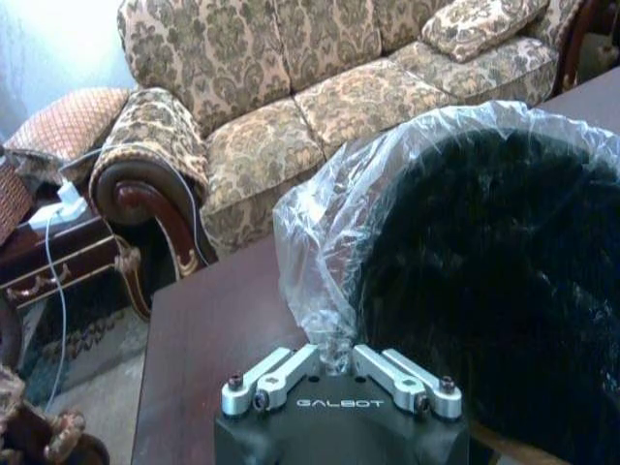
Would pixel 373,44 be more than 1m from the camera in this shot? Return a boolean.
True
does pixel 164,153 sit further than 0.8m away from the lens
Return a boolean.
True
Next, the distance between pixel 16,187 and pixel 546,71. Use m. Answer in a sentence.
My estimate is 2.33m.
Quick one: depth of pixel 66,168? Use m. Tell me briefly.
1.30m.
